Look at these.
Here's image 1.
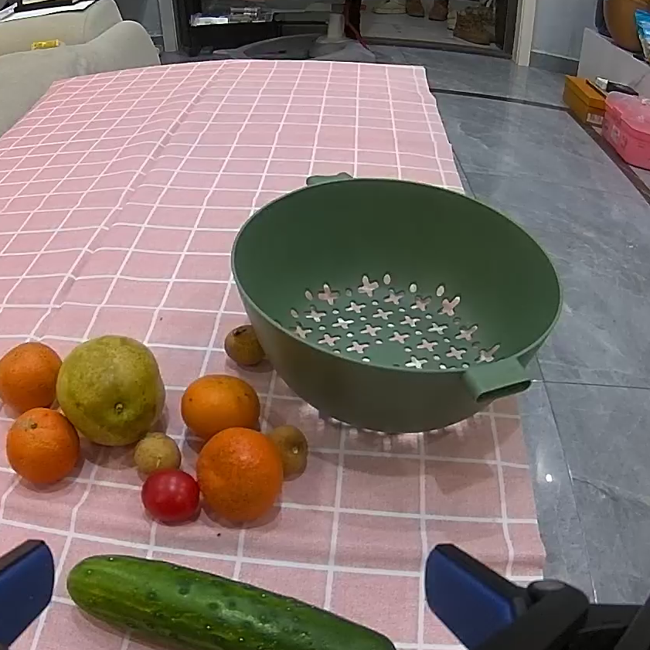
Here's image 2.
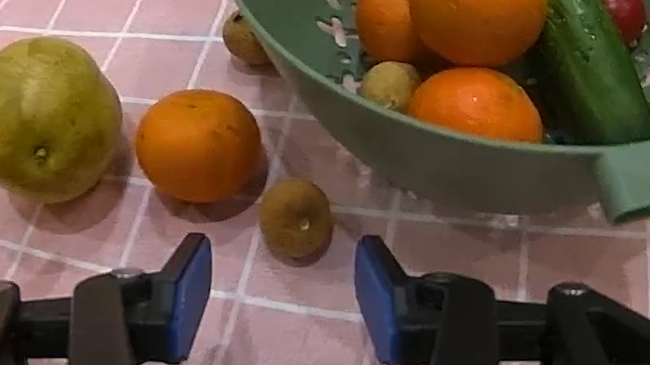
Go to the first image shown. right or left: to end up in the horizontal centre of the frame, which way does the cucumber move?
Right

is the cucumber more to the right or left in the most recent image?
Right

